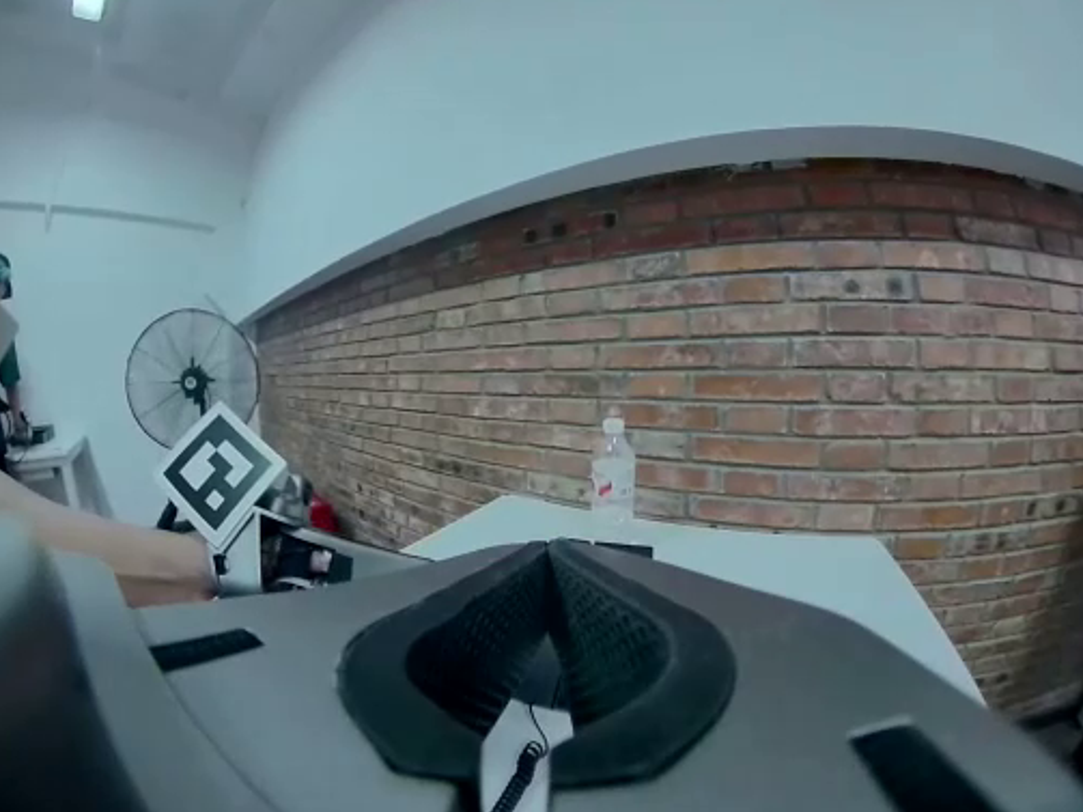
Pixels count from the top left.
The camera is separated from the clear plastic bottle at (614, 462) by 49.6 cm.
